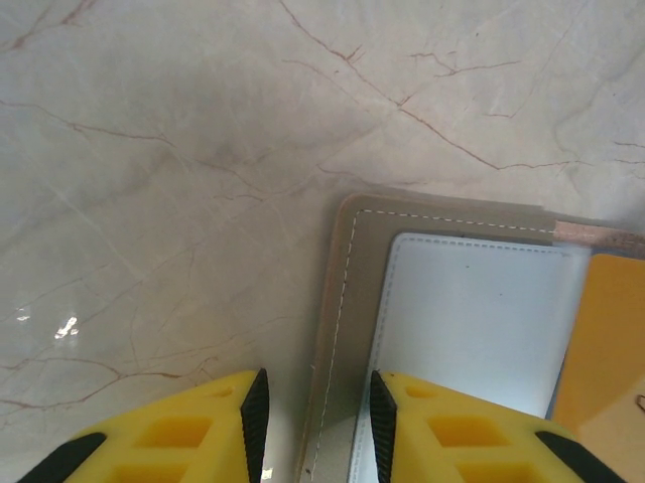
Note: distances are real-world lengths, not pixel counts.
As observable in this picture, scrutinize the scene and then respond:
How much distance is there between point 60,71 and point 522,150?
0.098m

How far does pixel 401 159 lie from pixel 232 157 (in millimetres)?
37

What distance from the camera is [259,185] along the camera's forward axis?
80mm

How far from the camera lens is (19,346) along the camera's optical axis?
76 mm

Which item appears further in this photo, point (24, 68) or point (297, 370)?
point (297, 370)

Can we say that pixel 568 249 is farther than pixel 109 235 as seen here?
Yes

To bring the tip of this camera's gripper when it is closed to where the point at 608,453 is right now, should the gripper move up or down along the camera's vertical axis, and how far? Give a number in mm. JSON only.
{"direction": "down", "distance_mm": 22}

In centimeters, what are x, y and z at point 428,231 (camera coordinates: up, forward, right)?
(0.3, 9.2, 2.6)

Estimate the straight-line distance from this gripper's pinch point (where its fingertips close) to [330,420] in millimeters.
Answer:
11

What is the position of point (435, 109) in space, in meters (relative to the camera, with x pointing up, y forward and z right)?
(0.029, 0.086, 0.026)

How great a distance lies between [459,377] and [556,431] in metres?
0.041

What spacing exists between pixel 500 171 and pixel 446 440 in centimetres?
6.2

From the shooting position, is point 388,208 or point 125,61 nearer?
point 125,61

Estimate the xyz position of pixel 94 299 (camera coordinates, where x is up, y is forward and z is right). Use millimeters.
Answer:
(-11, 77, -44)

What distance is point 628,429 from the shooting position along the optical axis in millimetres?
101

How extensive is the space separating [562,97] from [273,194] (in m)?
0.074

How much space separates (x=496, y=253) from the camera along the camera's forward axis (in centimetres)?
9.8

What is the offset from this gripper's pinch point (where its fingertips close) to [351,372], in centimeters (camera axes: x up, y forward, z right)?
(0.3, 0.4, 0.8)

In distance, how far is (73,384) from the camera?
0.081m

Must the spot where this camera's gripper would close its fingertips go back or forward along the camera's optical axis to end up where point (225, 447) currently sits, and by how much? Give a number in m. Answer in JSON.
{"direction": "back", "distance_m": 0.035}

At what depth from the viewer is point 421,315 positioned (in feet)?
0.315

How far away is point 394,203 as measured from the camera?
8.9 cm

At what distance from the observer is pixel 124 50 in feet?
0.221

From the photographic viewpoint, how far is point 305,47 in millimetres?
75
